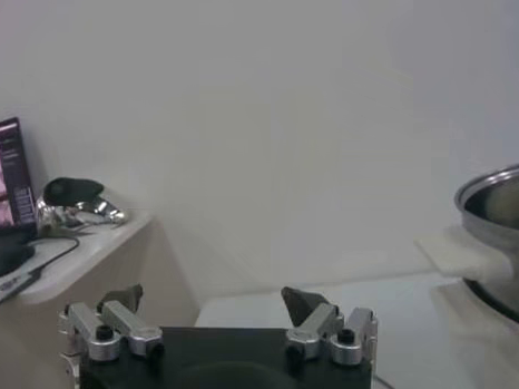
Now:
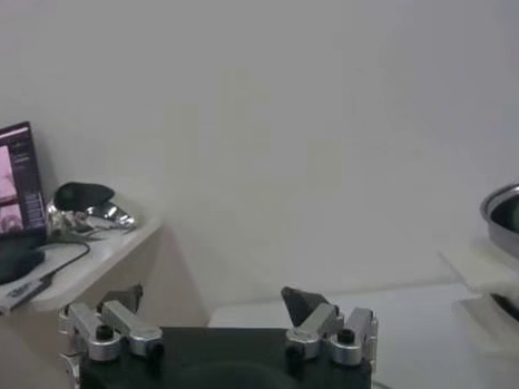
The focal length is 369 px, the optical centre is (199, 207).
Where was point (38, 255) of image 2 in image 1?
[28, 250]
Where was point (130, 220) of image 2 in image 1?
[120, 214]
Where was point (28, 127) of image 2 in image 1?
[17, 123]
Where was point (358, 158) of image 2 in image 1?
[343, 151]
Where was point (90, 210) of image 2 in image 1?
[80, 205]
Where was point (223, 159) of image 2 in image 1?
[211, 154]
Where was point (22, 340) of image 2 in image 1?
[15, 336]
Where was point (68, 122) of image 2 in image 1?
[57, 117]
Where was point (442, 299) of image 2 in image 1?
[425, 288]
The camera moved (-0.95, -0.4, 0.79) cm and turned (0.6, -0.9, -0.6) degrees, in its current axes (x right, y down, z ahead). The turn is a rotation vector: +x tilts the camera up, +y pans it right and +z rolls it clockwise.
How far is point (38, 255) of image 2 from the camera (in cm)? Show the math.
Same point in image 1: (28, 250)
Lens distortion: small
Corrected for the turn = (28, 250) rotated by (-0.6, 0.9, 0.6) degrees = (34, 252)
Shift in x = 34 - 38 = -4 px, too small to triangulate
Depth ≈ 59.3 cm
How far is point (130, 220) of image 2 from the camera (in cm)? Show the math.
Same point in image 1: (120, 214)
Lens distortion: small
Corrected for the turn = (120, 214) rotated by (-0.6, 0.9, 0.6) degrees = (126, 217)
Shift in x = 126 - 130 = -4 px, too small to triangulate
Depth ≈ 70.5 cm
